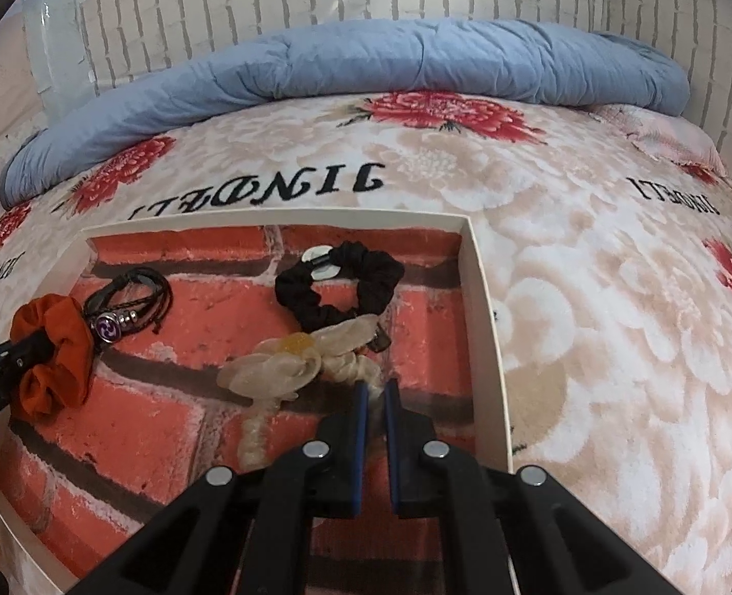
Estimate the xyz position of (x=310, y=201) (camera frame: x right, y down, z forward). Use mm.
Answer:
(-46, -79, 247)

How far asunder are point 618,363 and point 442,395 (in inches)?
4.14

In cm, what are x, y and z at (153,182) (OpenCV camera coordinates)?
(-27.7, -15.1, 32.1)

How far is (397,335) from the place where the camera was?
0.158m

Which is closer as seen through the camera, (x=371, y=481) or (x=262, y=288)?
(x=371, y=481)

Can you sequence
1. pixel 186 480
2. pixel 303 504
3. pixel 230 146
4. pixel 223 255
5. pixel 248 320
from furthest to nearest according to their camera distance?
pixel 230 146, pixel 223 255, pixel 248 320, pixel 186 480, pixel 303 504

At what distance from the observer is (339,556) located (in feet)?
0.299

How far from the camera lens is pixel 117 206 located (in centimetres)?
29.6

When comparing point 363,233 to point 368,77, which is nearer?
point 363,233

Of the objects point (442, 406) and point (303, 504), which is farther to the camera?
point (442, 406)

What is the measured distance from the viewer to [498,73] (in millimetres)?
445

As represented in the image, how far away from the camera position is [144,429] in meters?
0.123

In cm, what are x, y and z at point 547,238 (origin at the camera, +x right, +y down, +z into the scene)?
(12.9, -4.3, 19.5)

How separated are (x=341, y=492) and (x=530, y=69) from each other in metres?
0.695

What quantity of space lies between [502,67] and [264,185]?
51.2 centimetres

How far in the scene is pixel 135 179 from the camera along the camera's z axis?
0.349 meters

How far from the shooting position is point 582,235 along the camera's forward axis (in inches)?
7.67

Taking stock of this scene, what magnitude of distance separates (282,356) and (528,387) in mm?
115

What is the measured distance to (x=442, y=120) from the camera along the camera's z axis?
14.37 inches

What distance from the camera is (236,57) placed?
0.437 meters

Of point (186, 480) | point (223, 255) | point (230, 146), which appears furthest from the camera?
point (230, 146)

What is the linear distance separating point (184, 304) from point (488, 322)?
17.6 centimetres

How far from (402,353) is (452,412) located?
0.125 feet
